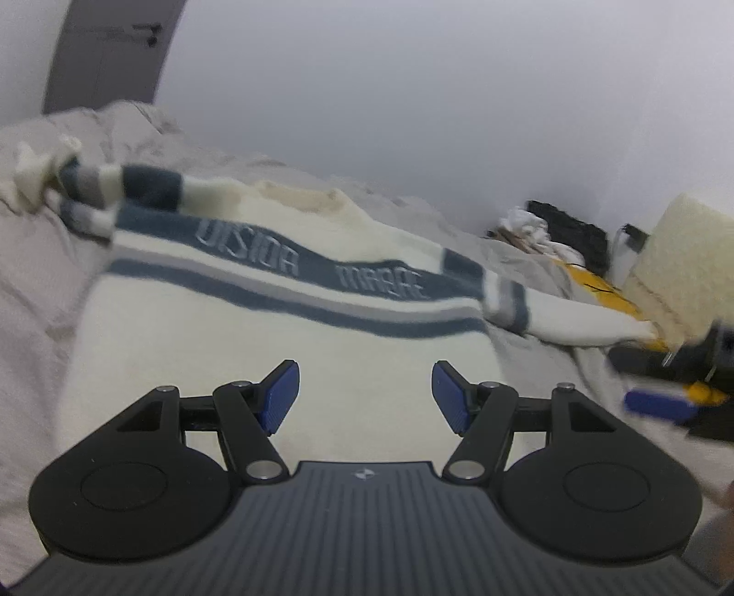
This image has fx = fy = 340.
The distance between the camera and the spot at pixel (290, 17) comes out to 992 mm.
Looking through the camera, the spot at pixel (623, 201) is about 1202 mm away.
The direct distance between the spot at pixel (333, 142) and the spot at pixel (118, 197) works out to 1040 mm.
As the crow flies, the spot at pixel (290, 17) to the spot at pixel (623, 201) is 1599 mm.
